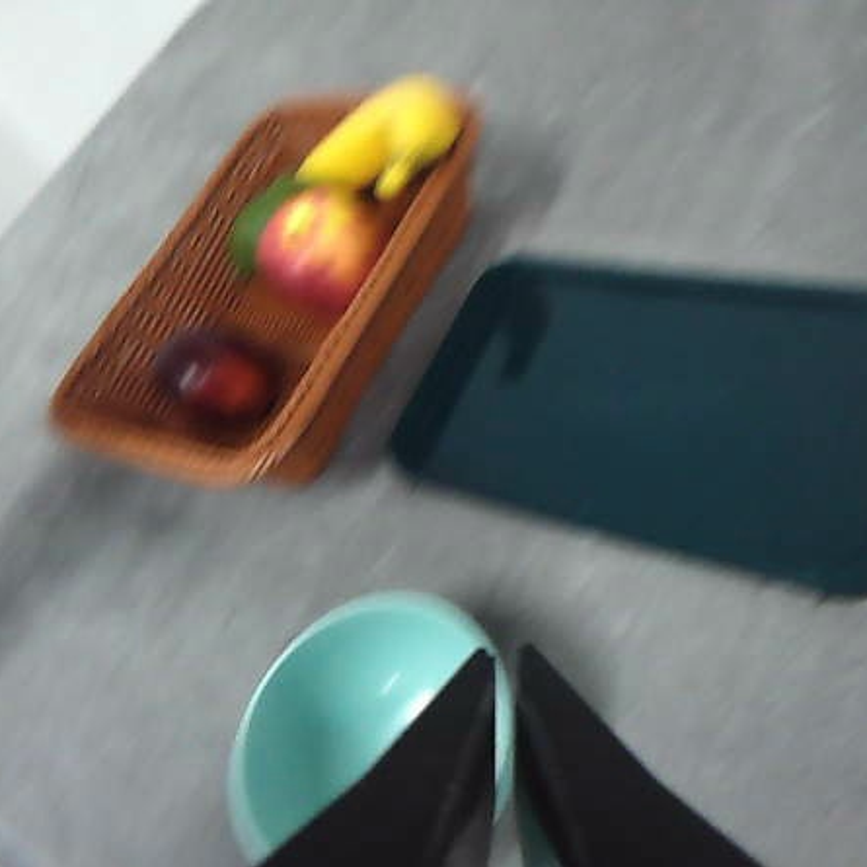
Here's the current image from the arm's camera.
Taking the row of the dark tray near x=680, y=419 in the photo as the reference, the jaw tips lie below it.
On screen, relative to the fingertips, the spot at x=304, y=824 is lower.
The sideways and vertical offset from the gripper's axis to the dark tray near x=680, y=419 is 8.8 centimetres to the right and 6.3 centimetres down.
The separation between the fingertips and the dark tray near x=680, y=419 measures 32.4 centimetres.
